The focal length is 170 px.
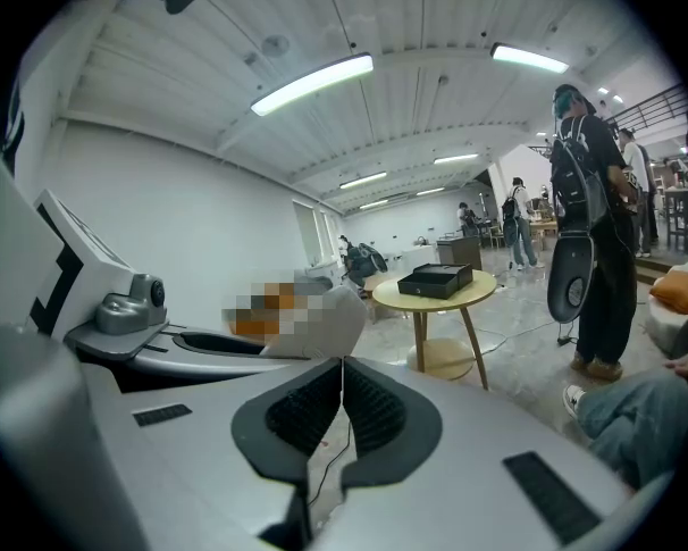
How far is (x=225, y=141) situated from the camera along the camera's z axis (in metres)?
1.700

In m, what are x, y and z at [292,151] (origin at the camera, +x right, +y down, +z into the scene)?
(-0.954, -2.303, 2.729)

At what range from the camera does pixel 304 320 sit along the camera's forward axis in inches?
5.00

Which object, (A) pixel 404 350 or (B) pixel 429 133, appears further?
(B) pixel 429 133

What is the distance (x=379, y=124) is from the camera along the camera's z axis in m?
2.411

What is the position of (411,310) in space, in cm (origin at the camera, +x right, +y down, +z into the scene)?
(25.6, 13.3, 62.2)

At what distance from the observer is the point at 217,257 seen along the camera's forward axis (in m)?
1.977

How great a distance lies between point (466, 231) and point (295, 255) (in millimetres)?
5004

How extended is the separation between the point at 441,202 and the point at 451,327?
4.902 m

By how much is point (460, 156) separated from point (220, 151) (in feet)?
16.347

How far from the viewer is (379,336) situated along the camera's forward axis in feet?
6.176

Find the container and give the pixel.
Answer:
[435,281]

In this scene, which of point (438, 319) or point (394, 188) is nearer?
point (438, 319)

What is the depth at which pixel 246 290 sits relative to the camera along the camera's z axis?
7.680 ft

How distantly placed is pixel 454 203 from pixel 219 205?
6.268 metres

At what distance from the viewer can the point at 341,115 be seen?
206.3cm

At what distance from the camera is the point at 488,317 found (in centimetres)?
155.0
